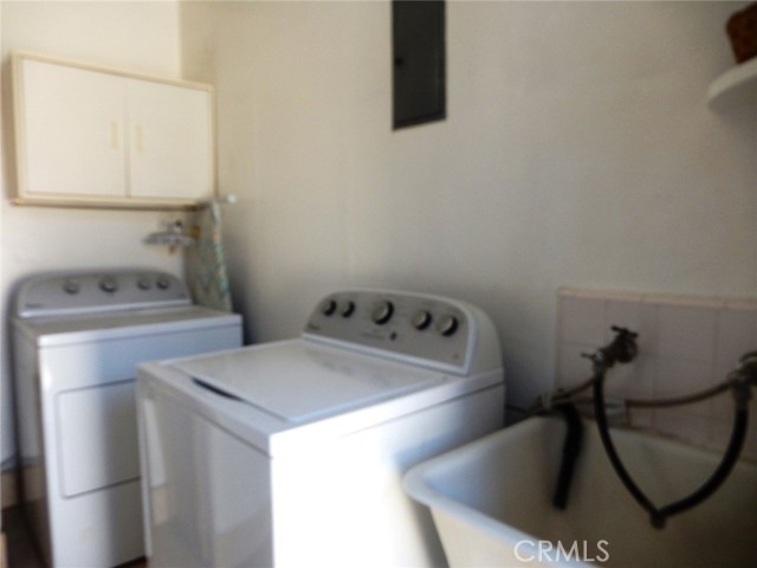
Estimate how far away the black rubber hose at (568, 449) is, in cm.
116.8
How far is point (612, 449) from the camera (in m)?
1.035
